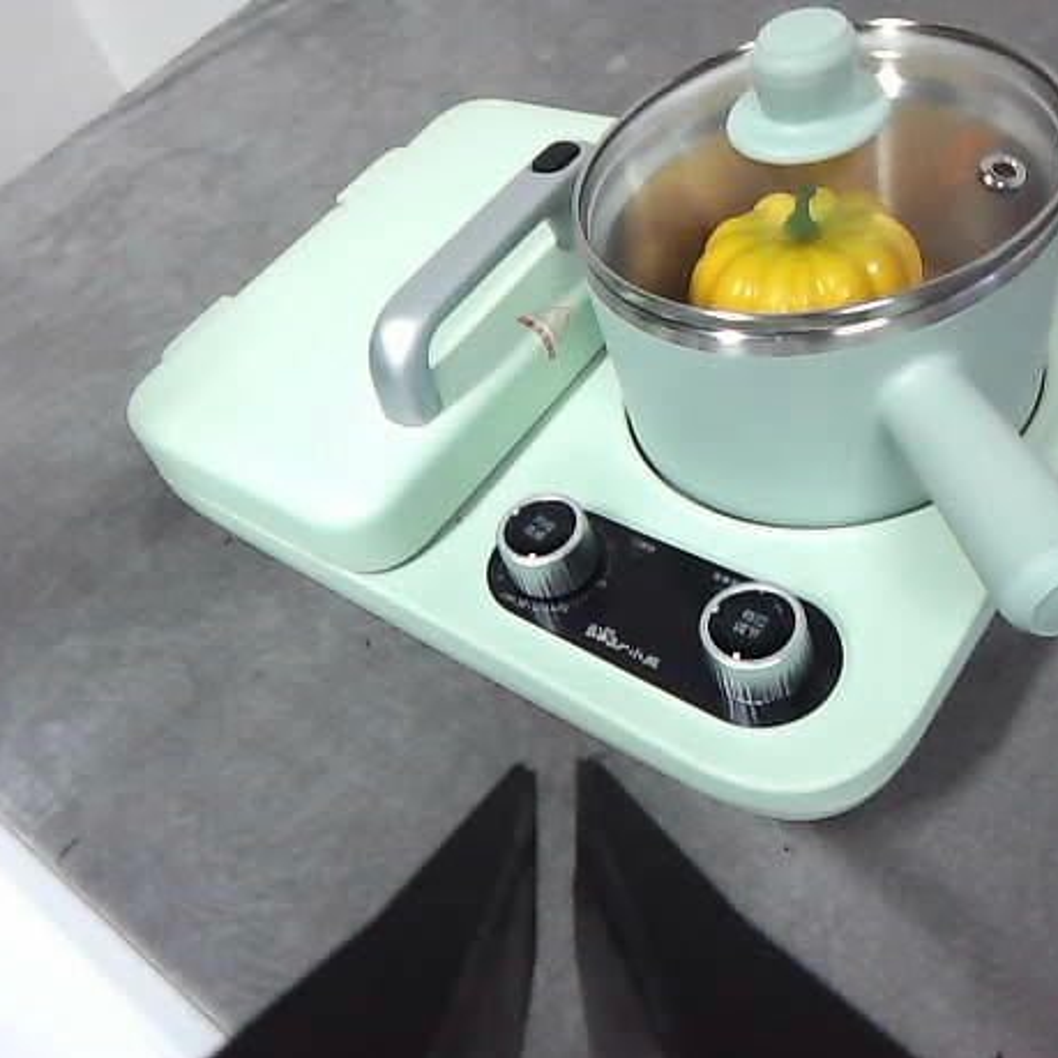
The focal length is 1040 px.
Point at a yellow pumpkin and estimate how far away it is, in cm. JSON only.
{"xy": [817, 252], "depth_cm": 36.4}
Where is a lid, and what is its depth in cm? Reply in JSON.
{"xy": [934, 121], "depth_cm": 34.7}
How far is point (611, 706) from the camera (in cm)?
33.5
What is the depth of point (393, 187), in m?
0.50
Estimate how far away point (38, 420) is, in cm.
61.8
